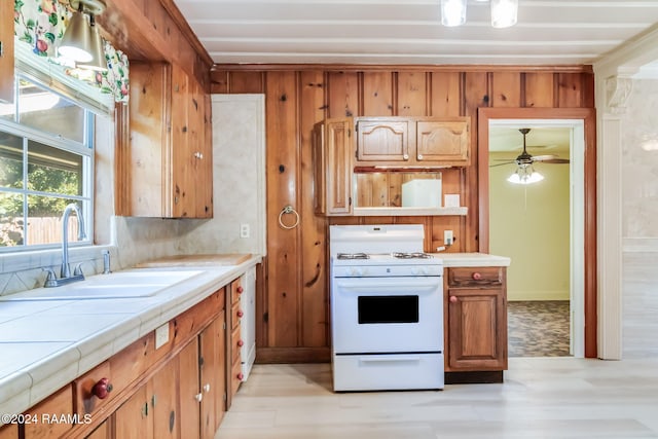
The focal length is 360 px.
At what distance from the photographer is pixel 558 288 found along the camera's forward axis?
5.32m

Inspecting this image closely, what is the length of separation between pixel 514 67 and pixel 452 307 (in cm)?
204

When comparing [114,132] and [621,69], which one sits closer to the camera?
[114,132]

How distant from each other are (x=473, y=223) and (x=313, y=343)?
5.44 feet

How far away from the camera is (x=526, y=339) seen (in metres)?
3.49

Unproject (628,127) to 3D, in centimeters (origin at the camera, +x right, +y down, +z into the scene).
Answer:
(245, -75, 296)

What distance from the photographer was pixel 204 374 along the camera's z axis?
5.44 feet

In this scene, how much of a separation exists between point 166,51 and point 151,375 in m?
1.74

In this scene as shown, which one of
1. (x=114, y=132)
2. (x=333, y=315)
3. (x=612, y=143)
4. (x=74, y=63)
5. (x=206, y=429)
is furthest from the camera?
(x=612, y=143)

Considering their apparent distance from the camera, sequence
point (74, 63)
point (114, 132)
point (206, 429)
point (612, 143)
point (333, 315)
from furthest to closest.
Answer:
point (612, 143) > point (333, 315) > point (114, 132) > point (206, 429) > point (74, 63)

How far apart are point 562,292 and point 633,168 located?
296cm

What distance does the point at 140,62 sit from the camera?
205 centimetres

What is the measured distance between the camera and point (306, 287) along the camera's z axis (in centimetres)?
297

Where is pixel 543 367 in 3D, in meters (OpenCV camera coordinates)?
(1.67, 1.15, 2.81)

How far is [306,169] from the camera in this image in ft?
9.73

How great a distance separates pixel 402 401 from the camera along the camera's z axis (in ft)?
7.55

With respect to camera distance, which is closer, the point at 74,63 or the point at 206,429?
the point at 74,63

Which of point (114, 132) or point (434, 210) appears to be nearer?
point (114, 132)

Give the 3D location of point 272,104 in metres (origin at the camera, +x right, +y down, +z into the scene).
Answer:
(-0.46, -0.94, 2.96)

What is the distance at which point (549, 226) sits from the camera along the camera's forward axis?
5332 mm

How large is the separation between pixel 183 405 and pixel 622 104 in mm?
3652

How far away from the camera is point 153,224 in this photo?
2.47m

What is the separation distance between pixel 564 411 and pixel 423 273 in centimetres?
113
